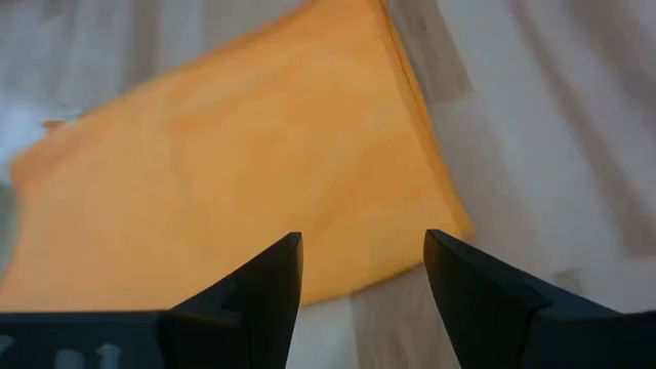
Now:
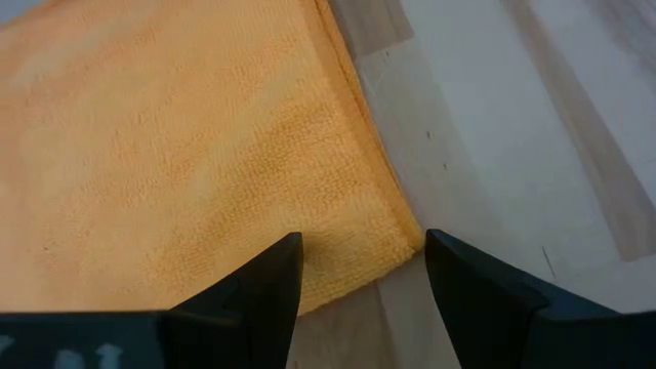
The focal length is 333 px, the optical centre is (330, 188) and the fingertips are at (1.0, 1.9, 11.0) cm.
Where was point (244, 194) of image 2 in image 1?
[345, 197]
